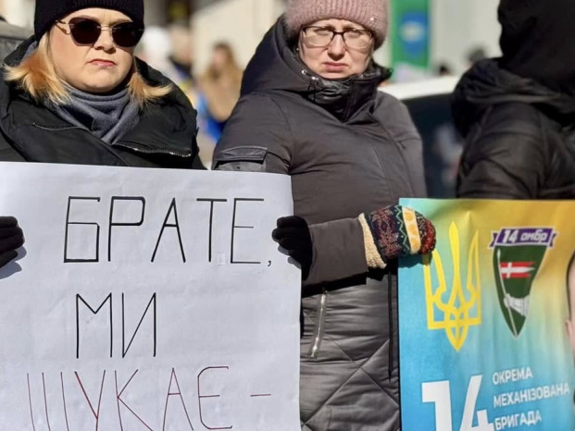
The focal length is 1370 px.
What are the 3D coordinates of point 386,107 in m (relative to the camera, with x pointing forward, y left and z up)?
(3.60, -0.26, 0.28)

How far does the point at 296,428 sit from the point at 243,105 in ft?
2.68

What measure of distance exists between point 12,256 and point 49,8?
22.6 inches

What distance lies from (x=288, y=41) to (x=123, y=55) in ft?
2.42

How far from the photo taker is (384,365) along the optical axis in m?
3.37

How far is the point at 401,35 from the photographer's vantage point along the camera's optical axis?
20236 millimetres

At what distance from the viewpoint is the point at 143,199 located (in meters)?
2.88

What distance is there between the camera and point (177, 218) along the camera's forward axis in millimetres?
2937

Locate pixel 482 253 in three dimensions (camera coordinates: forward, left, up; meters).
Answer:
(3.73, -0.53, -0.11)

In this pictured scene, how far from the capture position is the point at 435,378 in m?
3.48

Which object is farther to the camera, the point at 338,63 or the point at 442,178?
the point at 442,178

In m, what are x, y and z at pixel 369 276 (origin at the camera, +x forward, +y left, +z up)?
(3.35, -0.20, -0.15)

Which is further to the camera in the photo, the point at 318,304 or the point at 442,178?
the point at 442,178

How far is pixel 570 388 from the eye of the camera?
409 cm

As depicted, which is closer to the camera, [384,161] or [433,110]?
[384,161]

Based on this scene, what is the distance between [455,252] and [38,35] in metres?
1.28

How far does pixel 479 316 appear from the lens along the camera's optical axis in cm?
371

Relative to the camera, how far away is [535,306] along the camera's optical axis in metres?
3.96

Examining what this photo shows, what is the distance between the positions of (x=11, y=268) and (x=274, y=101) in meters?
0.93

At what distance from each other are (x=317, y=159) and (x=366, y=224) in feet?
0.66

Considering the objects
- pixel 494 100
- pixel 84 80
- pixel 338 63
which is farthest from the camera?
pixel 494 100

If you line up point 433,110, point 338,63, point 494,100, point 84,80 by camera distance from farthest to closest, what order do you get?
point 433,110, point 494,100, point 338,63, point 84,80

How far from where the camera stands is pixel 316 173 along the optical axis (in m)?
3.32
